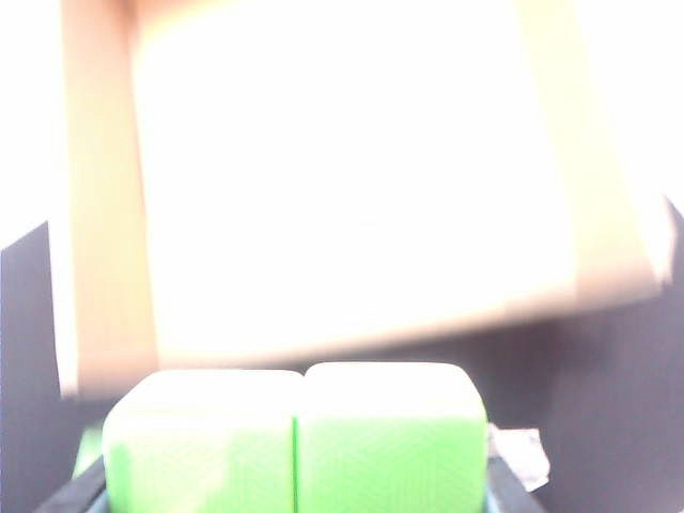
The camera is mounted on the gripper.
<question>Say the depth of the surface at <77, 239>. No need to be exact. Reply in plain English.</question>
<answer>The surface at <77, 239> appears at a camera distance of 181 mm.</answer>
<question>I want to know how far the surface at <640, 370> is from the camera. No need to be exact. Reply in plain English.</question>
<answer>The distance from the camera to the surface at <640, 370> comes out to 221 mm.</answer>
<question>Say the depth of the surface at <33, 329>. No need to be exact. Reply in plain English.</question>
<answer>The distance from the camera to the surface at <33, 329> is 229 mm.</answer>
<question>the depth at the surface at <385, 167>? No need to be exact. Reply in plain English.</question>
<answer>In this image, the depth of the surface at <385, 167> is roughly 235 mm.</answer>
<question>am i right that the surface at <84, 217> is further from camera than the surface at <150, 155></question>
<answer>nope</answer>
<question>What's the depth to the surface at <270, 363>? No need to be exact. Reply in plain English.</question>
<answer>From the viewpoint of this photo, the surface at <270, 363> is 223 mm away.</answer>
